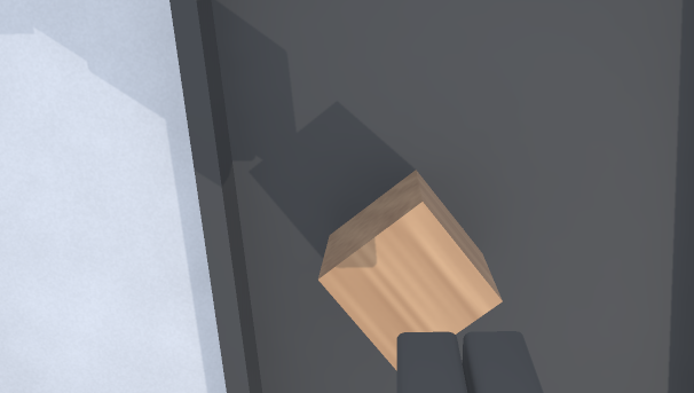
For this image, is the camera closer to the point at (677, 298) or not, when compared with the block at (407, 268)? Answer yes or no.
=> No
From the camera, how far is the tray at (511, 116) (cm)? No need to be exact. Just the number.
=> 14
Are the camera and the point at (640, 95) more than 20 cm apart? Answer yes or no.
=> No
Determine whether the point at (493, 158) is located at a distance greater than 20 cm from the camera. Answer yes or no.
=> No
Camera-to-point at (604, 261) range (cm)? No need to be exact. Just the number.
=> 14
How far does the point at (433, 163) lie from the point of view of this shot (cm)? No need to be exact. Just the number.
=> 14
